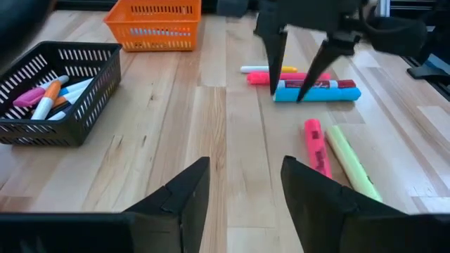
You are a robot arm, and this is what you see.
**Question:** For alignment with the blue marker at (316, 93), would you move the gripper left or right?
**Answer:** right

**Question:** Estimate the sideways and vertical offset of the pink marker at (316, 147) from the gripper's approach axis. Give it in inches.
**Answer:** right 3.3 in; down 1.7 in

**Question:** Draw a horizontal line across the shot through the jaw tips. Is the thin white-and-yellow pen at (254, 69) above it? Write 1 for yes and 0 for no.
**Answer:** 1

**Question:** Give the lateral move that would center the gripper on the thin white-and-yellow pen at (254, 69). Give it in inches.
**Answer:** right 1.3 in

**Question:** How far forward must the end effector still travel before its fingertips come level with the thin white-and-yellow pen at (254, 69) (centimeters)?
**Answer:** 26.9 cm

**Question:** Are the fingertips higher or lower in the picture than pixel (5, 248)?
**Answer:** higher

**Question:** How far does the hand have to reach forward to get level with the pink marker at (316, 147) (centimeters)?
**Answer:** 11.9 cm

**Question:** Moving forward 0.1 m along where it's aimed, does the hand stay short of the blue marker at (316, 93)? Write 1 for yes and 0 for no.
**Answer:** 1

